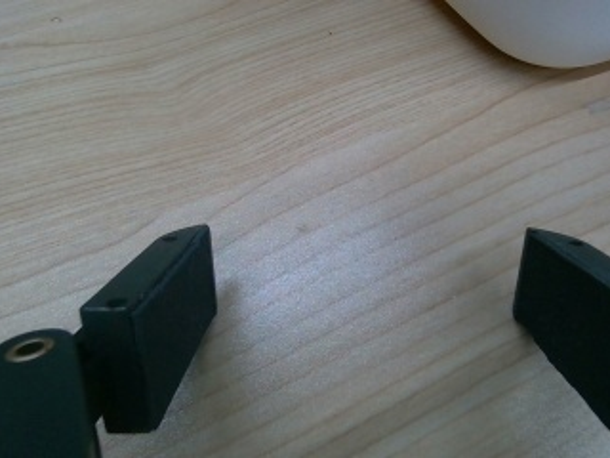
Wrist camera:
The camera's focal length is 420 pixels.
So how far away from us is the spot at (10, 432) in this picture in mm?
49
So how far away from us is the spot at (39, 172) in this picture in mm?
128
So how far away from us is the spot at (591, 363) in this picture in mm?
67
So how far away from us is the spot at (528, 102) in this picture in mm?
135
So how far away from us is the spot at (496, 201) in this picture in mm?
118
